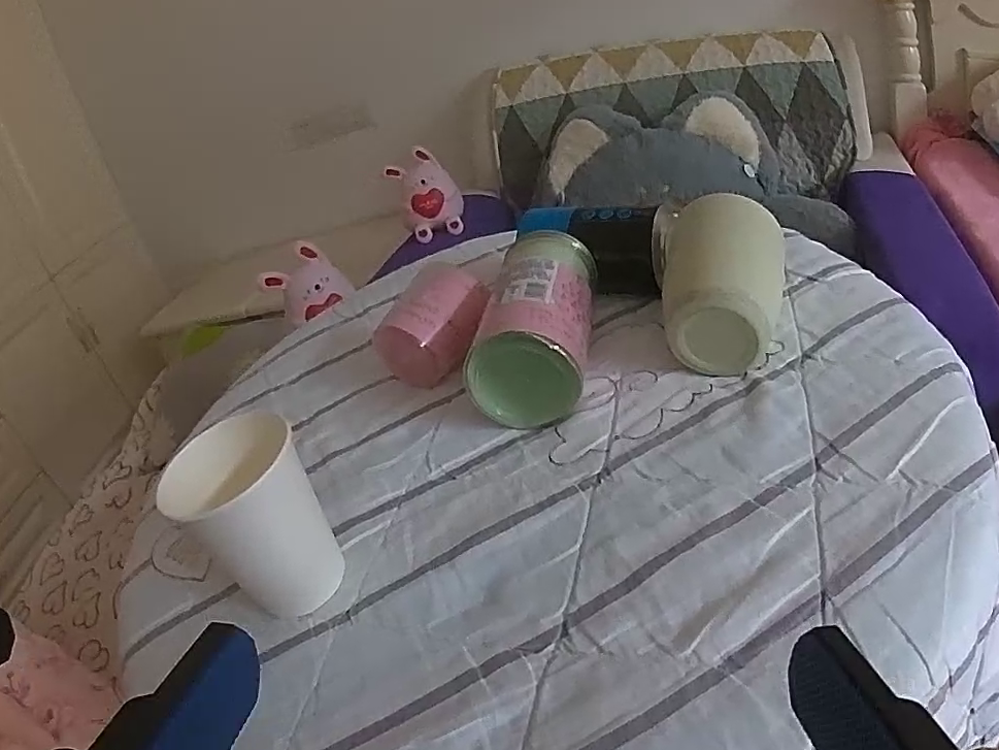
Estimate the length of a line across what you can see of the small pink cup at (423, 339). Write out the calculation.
True size ≈ 8.6 cm
Edge pixels: (397, 378), (469, 273)
Size in pixels = √((469 − 397)² + (378 − 273)²) = 127 px
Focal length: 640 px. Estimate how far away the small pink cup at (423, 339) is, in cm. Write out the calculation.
Depth = focal length × true size ÷ size in pixels = 640 × 8.6 ÷ 127 = 43.3 cm
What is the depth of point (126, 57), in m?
1.358
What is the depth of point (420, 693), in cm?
25.3
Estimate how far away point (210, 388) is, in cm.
123.8
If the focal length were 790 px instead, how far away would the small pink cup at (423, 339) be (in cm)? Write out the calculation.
Depth = focal length × true size ÷ size in pixels = 790 × 8.6 ÷ 127 = 53.5 cm
